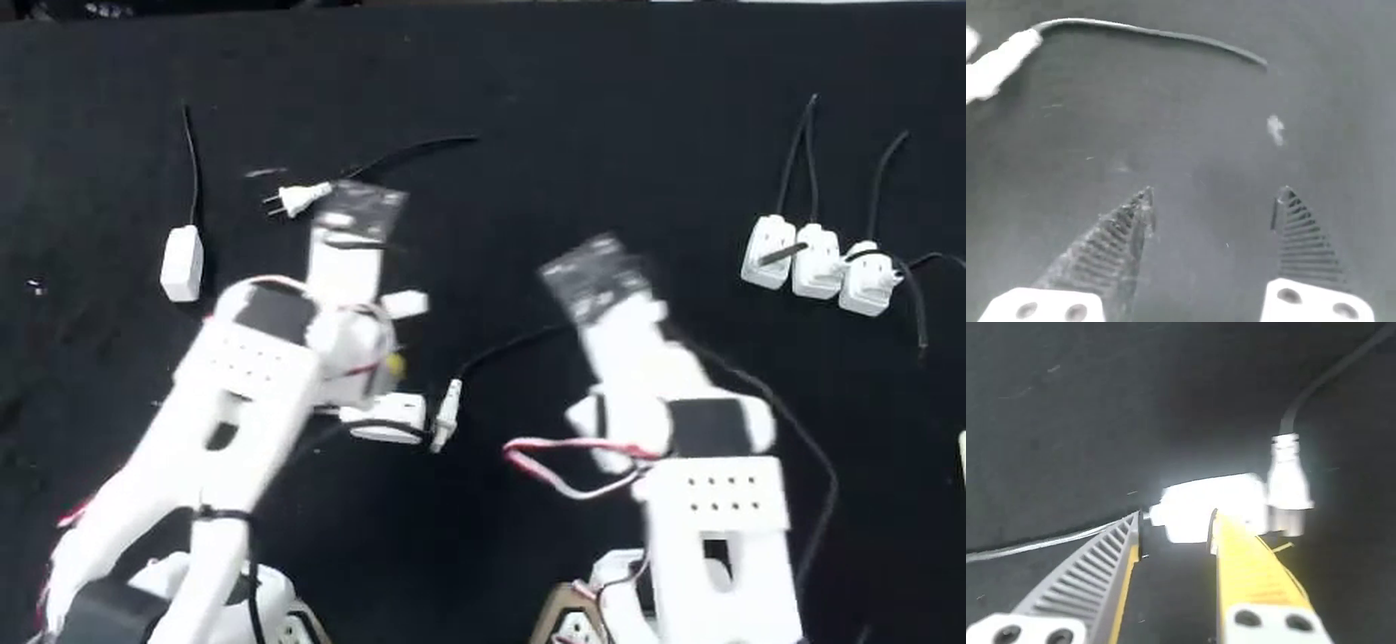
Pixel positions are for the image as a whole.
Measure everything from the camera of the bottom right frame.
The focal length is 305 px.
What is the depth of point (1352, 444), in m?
0.169
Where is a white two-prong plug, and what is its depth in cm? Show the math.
Position in the image: (1288, 489)
Edge pixels: (1282, 434), (1294, 536)
Span in pixels = √((1294 - 1282)² + (536 - 434)²) = 103 px
True span ≈ 5.8 cm
Depth = focal length · true span / span in pixels = 305 · 5.8 / 103 = 17.2 cm
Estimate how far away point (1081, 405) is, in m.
0.159
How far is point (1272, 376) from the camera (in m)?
0.160
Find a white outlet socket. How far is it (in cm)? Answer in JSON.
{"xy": [1201, 506], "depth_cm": 15.6}
